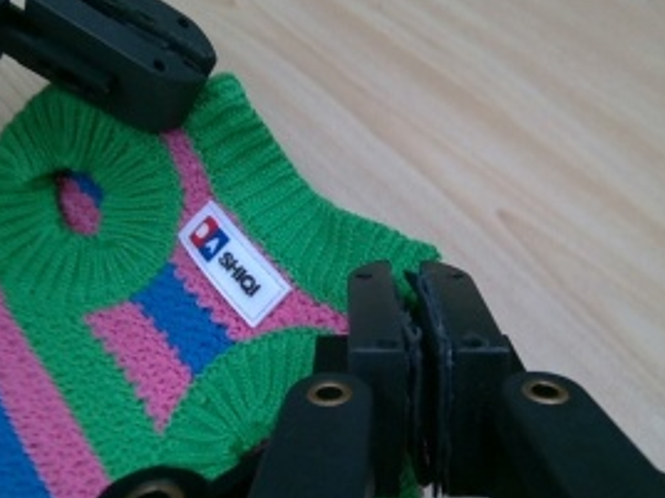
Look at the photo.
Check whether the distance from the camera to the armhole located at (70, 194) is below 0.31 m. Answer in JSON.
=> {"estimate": true}
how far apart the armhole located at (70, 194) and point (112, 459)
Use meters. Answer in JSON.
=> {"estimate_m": 0.091}
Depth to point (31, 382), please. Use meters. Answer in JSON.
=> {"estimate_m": 0.135}
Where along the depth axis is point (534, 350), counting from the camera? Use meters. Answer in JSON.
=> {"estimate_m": 0.162}
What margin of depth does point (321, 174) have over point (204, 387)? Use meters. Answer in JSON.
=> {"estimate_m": 0.078}
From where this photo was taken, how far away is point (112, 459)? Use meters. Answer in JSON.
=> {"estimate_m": 0.118}
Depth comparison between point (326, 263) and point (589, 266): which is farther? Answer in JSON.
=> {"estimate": "point (589, 266)"}
